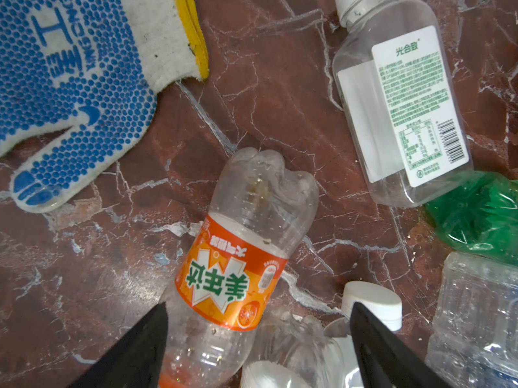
Operator: If the blue-dotted glove at pixel (57, 65) is towed to the right on screen, is it being pulled toward the orange-label bottle at pixel (230, 274)?
(A) no
(B) yes
Robot: B
Operator: If the items were numbered upward starting from the bottom of the picture, which of the orange-label bottle at pixel (230, 274) or the blue-dotted glove at pixel (57, 65) gets the larger number?
(A) the blue-dotted glove
(B) the orange-label bottle
Robot: A
Operator: Tracing a straight line with your finger from the orange-label bottle at pixel (230, 274) toward the blue-dotted glove at pixel (57, 65), do you move right or left?
(A) left
(B) right
Robot: A
